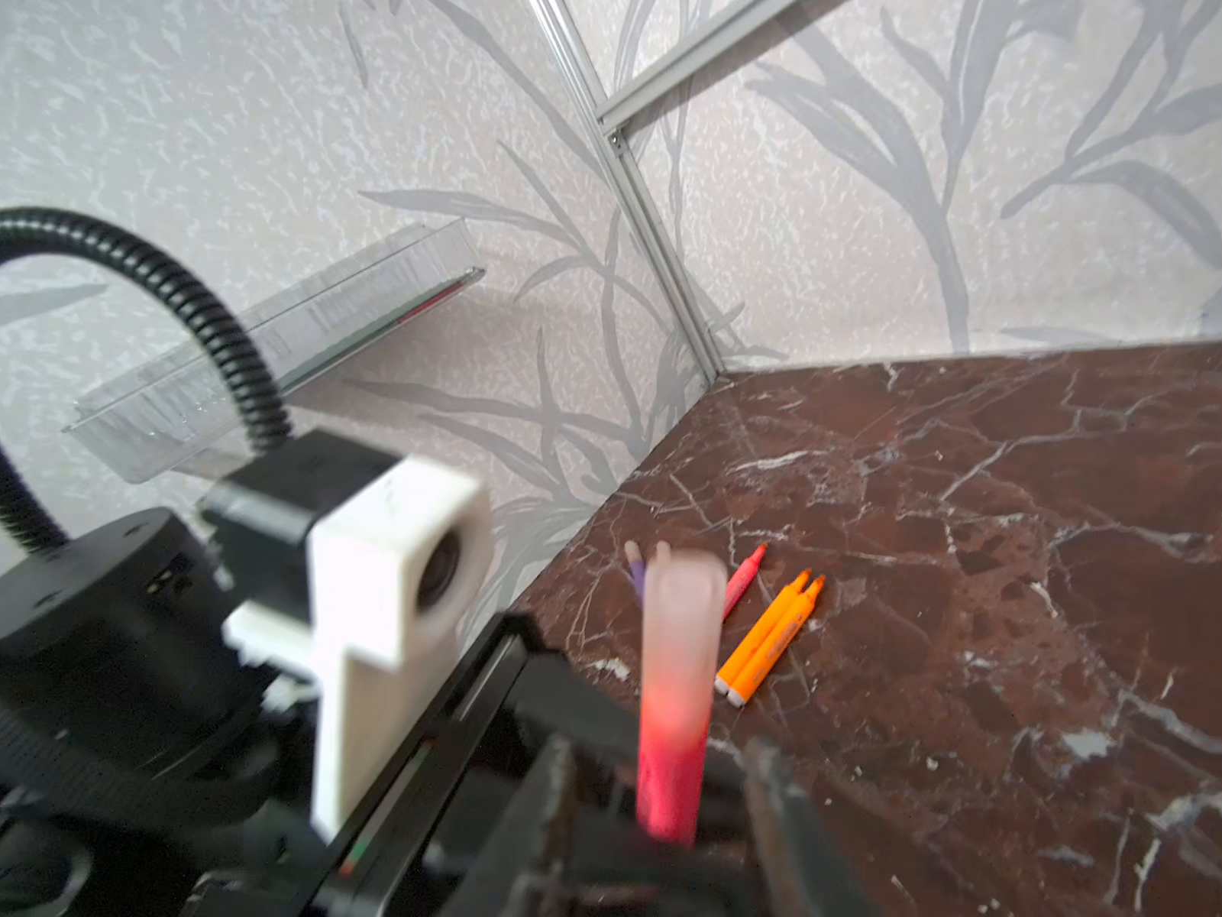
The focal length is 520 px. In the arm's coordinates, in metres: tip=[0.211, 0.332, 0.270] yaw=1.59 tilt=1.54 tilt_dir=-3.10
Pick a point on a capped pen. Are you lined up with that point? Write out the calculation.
Capped pen: at (672, 763)
Where the gripper would land, going straight down: below the image
Error right in the image ≈ -0.003 m
Error up in the image ≈ 0.009 m
Image right, in the arm's axes = (cos(yaw), sin(yaw)) = (cos(1.59), sin(1.59)) = (-0.019, 1.000)
Image up, in the arm's axes = (-sin(yaw), cos(yaw)) = (-1.000, -0.019)
Move = error right × image right + error up × image up = -0.003 × (-0.019, 1.000) + 0.009 × (-1.000, -0.019) = (-0.009, -0.003) m
Goal = tip + move = (0.211, 0.332) + (-0.009, -0.003) = (0.202, 0.329) m
Distance to move = √((-0.009)² + (-0.003)²) = 0.009 m
Lined up (within 0.02 m)? 0.009 < 0.02, so yes
